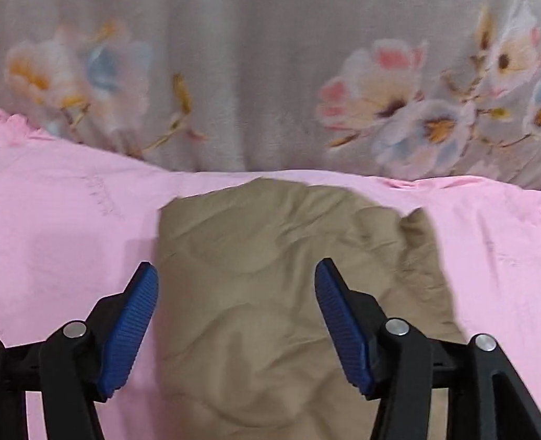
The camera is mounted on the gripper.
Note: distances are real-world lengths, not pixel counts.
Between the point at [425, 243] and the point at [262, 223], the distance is 0.176 metres.
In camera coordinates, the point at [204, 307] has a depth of 0.252 metres.
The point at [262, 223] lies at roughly 0.316 metres from the camera.
